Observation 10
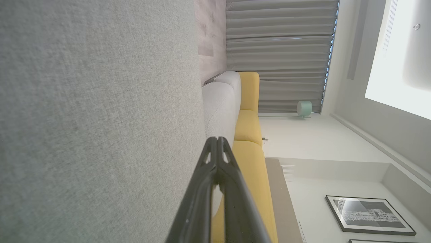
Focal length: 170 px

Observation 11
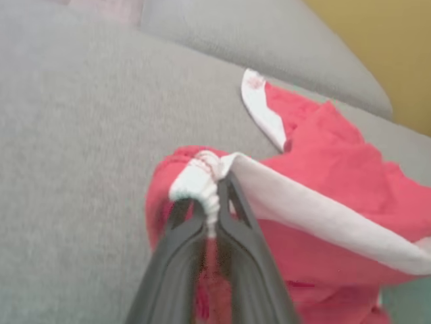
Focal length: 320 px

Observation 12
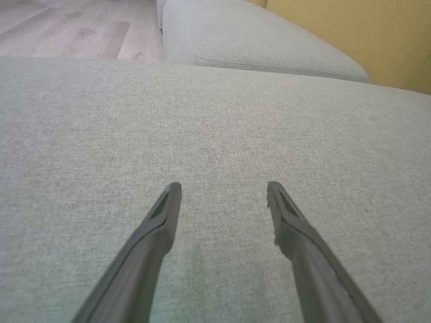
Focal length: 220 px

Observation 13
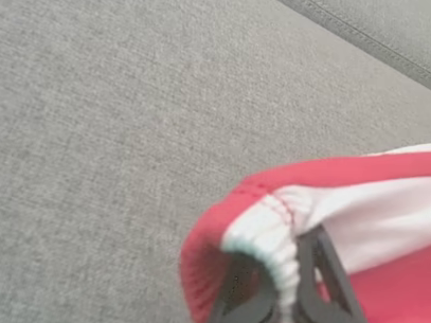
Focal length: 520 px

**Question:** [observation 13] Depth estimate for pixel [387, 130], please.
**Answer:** 0.26 m.

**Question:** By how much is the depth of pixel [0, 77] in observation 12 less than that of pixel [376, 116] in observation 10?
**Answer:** 2.09 m.

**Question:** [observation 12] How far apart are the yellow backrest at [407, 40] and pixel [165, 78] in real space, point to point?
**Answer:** 0.69 m.

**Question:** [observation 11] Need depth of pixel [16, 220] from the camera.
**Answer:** 0.15 m.

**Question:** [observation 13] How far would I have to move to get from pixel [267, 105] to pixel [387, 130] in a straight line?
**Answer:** 0.08 m.

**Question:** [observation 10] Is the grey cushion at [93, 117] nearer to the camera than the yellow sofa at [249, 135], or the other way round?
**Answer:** The grey cushion.

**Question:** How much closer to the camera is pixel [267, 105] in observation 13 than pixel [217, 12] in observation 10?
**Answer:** 2.12 m.

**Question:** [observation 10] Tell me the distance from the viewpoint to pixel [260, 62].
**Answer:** 3.43 m.

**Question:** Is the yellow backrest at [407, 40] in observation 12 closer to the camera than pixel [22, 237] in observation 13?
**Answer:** No.

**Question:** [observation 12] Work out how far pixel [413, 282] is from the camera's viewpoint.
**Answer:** 0.12 m.

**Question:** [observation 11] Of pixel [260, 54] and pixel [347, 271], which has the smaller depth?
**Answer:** Pixel [347, 271].

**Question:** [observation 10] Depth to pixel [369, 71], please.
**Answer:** 2.49 m.

